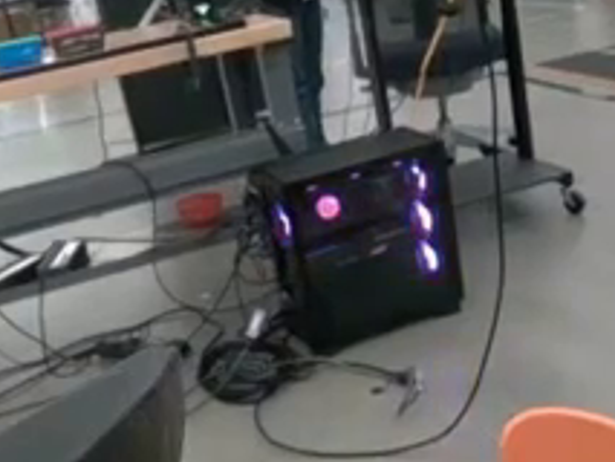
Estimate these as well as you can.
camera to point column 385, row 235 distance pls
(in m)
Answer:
2.04
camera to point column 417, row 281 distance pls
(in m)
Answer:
2.08
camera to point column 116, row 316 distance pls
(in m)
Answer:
2.37
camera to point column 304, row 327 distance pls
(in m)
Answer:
2.07
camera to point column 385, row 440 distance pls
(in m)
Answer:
1.71
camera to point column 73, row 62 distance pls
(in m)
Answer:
1.61
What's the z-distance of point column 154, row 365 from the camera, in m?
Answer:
0.10
